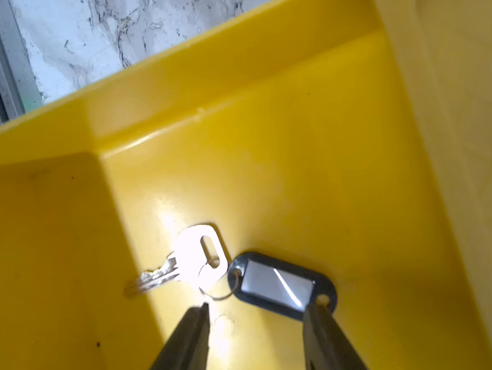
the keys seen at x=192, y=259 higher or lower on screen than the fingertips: higher
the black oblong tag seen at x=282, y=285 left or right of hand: right
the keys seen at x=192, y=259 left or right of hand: left
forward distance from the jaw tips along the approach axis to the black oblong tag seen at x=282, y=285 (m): 0.026
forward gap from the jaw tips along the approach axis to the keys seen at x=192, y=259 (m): 0.035
